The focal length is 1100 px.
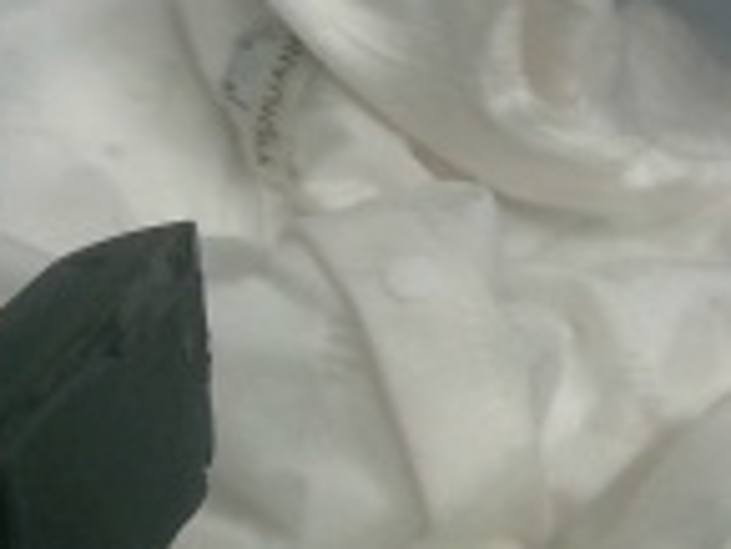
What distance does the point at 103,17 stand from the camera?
0.849ft

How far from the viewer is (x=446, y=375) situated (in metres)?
0.168

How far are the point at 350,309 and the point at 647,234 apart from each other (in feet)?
0.296

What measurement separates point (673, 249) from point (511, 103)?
1.92 inches

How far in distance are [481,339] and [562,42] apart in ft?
0.257

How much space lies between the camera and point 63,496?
0.242ft

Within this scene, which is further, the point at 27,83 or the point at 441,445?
the point at 27,83

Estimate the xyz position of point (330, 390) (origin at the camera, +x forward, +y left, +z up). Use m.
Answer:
(0.169, 0.005, -0.018)

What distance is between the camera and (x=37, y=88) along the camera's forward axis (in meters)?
0.226

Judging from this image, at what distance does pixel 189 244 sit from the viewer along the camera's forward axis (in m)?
0.098

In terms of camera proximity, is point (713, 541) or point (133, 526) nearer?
point (133, 526)

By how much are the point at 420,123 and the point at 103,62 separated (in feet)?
0.215

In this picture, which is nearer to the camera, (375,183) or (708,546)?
(708,546)

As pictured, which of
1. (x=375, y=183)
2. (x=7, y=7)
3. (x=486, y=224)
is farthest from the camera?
(x=7, y=7)

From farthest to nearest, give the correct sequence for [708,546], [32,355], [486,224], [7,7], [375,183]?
[7,7] > [375,183] > [486,224] > [708,546] > [32,355]

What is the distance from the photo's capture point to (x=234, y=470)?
0.566ft

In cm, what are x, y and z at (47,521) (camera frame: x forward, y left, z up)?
(7.2, 1.9, -1.5)

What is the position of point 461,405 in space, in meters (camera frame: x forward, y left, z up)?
(0.168, -0.015, -0.020)

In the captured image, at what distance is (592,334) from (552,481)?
2.9 cm

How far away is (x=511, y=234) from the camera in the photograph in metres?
0.228

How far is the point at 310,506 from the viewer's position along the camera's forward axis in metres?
0.170

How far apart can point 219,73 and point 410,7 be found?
0.040m

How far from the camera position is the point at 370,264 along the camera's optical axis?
0.173 meters
